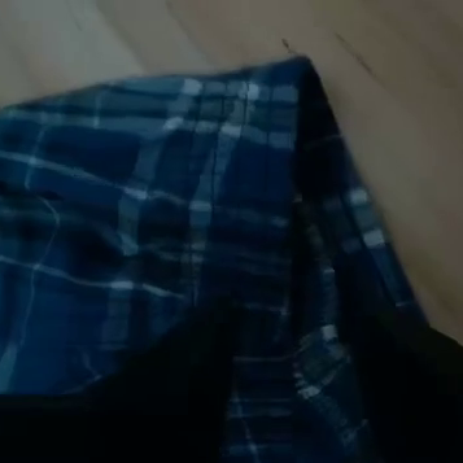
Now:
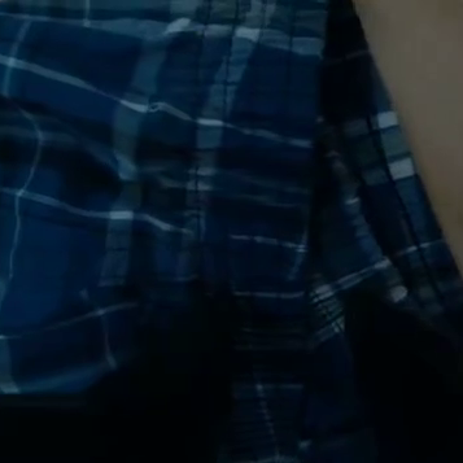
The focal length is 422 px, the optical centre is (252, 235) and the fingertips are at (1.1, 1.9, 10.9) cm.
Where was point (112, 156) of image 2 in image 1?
[117, 235]
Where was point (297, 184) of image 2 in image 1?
[278, 255]
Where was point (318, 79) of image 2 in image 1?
[291, 168]
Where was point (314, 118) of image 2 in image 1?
[291, 200]
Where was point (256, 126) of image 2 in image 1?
[241, 206]
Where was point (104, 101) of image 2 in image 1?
[110, 191]
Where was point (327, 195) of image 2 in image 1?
[305, 267]
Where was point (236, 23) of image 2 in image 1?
[222, 121]
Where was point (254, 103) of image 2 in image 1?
[238, 189]
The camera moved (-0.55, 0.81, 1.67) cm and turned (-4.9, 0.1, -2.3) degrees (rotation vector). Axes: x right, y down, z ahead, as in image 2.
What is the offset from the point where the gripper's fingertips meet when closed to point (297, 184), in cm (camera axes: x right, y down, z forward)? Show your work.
Same point in image 1: (278, 255)
Lens distortion: small
Corrected for the turn = (278, 255) rotated by (4.9, -0.1, 2.3) degrees = (277, 220)
Shift in y = 220 - 184 = 36 px
Pixels from centre = 220 - 235 = -15 px
Depth = (focal length × move down - pixels from centre × move ahead) / shift = (422 × 0.81 - (-15) × 1.67) / 36 = (341.82 - (-25.05)) / 36 = 366.87 / 36 = 10.2 cm
Right of the camera = (x - centre x) × depth / focal length = (297 - 252) × 10.2 / 422 = 1.1 cm
Down from the camera = (y - centre y) × depth / focal length = (184 - 235) × 10.2 / 422 = -1.2 cm
Offset = (right, down, depth) - fingertips = (1.1, -1.2, 10.2) - (1.1, 1.9, 10.9) = (0.0, -3.1, -0.7) cm
Between the fingers? no
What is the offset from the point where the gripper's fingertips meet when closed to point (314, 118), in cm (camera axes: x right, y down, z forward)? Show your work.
Same point in image 1: (291, 200)
Lens distortion: small
Corrected for the turn = (291, 200) rotated by (4.9, -0.1, 2.3) degrees = (293, 165)
Shift in y = 165 - 118 = 47 px
Pixels from centre = 165 - 235 = -70 px
Depth = (focal length × move down - pixels from centre × move ahead) / shift = (422 × 0.81 - (-70) × 1.67) / 47 = (341.82 - (-116.9)) / 47 = 458.72 / 47 = 9.8 cm
Right of the camera = (x - centre x) × depth / focal length = (314 - 252) × 9.8 / 422 = 1.4 cm
Down from the camera = (y - centre y) × depth / focal length = (118 - 235) × 9.8 / 422 = -2.7 cm
Offset = (right, down, depth) - fingertips = (1.4, -2.7, 9.8) - (1.1, 1.9, 10.9) = (0.3, -4.6, -1.1) cm
Between the fingers? no
